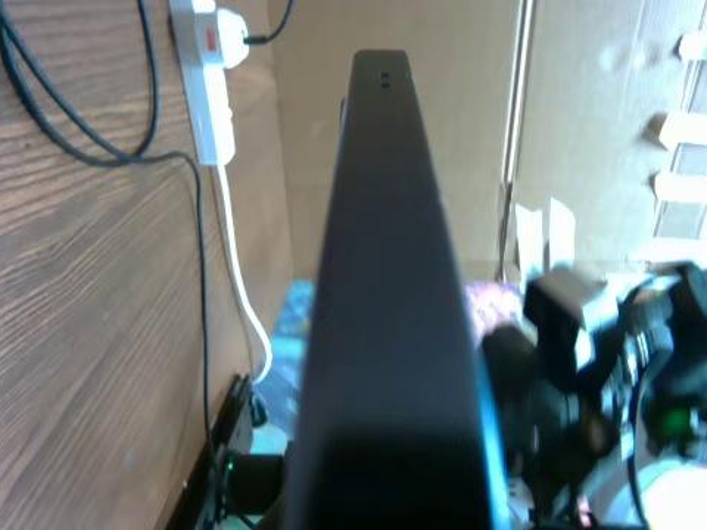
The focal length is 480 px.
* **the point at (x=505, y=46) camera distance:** 831 mm
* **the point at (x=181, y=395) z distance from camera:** 486 mm
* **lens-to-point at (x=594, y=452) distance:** 257 mm
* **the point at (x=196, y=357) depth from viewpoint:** 523 mm
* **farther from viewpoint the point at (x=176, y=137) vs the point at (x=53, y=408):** the point at (x=176, y=137)
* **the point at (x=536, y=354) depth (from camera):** 280 mm
